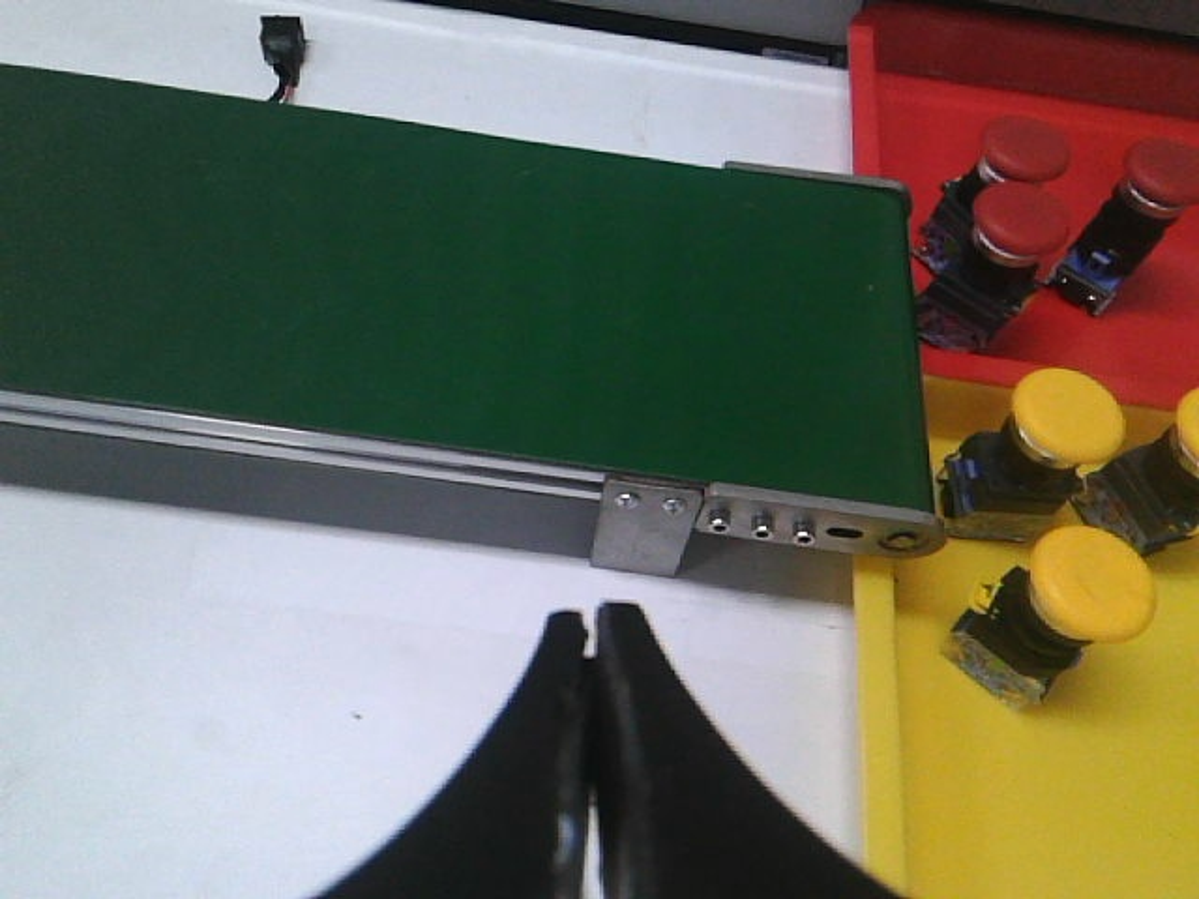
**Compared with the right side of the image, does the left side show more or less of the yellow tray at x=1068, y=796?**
less

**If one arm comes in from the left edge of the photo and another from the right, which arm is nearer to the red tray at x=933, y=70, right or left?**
right

